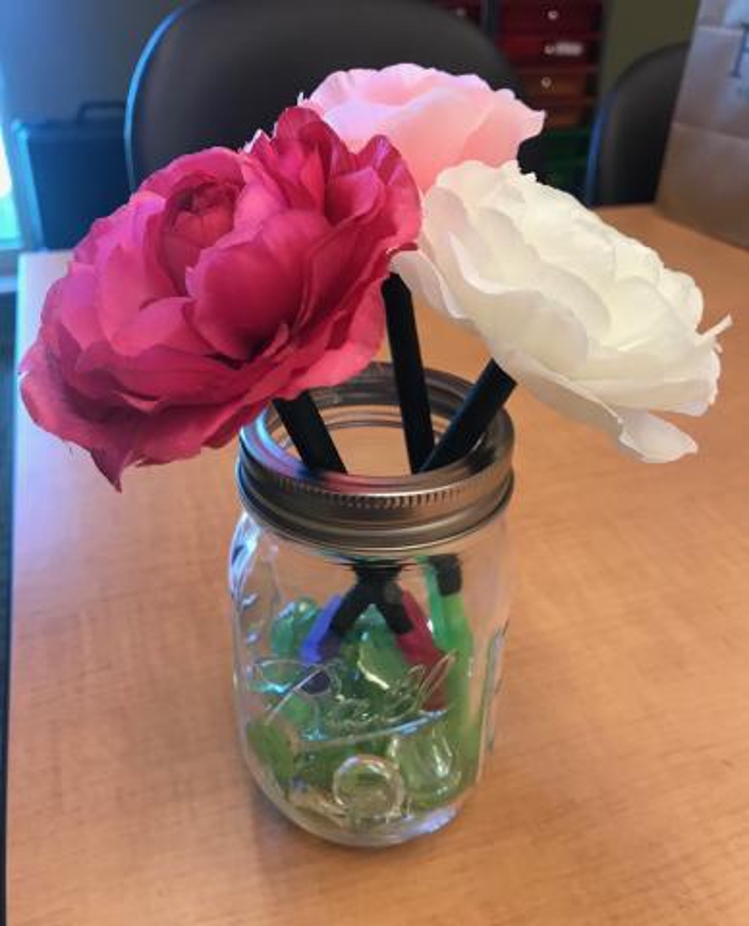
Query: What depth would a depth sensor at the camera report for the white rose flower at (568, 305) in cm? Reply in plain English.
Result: Estimated at 35.1 centimetres.
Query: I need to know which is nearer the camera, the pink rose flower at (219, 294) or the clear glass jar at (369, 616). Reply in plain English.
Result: Closer: the pink rose flower
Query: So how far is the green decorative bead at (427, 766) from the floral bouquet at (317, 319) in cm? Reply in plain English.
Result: Roughly 16.5 centimetres.
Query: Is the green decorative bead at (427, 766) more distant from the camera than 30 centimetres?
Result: yes
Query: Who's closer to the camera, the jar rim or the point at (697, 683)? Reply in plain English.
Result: The jar rim sits closer.
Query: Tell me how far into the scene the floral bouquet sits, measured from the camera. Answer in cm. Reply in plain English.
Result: 33.8 centimetres, roughly.
